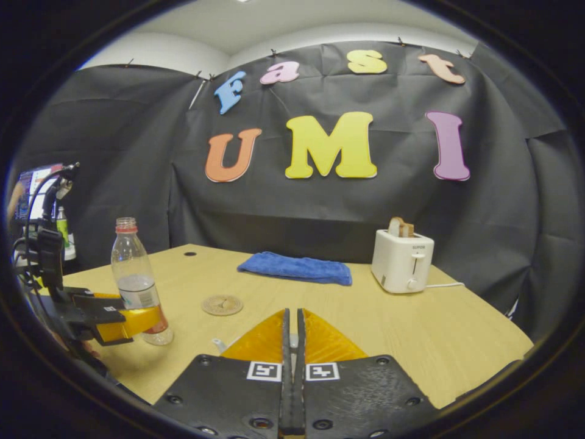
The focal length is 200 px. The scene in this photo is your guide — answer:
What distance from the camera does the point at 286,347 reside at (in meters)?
0.083

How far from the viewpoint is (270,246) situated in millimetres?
789

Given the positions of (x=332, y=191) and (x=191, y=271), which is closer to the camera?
(x=191, y=271)

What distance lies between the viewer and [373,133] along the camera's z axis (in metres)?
0.618

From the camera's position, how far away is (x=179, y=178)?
0.981 metres

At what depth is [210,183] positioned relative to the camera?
2.977 feet

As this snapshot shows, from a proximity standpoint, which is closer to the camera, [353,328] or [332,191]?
[353,328]

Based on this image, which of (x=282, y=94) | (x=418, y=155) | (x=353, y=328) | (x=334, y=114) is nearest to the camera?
(x=353, y=328)

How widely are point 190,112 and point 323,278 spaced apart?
4.628 feet

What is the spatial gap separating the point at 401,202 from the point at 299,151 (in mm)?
460

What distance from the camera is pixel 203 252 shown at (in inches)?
31.32

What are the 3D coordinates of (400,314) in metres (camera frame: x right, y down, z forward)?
(0.233, 0.231, 0.323)

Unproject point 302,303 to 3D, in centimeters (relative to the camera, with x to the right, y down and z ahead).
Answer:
(2.2, 21.8, 40.3)

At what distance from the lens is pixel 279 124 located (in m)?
0.802

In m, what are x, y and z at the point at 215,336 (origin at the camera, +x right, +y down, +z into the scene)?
(-0.134, 0.225, 0.255)

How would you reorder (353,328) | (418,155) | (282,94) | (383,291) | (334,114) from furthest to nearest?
(282,94), (334,114), (418,155), (383,291), (353,328)

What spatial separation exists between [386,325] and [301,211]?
543 mm

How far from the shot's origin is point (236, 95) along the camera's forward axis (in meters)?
0.925

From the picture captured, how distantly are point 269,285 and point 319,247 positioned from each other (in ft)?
0.951

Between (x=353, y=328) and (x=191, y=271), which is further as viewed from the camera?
(x=191, y=271)

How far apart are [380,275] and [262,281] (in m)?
0.338

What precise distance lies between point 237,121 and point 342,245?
0.890 metres

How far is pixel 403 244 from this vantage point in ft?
1.335
